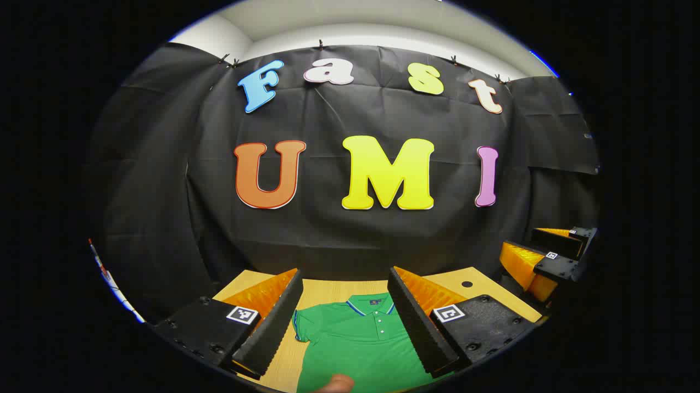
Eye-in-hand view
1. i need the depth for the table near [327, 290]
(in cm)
59.9 cm
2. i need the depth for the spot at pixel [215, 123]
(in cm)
56.6 cm
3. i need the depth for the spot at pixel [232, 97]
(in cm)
59.4 cm
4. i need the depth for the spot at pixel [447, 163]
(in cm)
67.6 cm
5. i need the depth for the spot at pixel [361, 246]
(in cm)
65.9 cm
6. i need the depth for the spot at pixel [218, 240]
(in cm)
61.1 cm
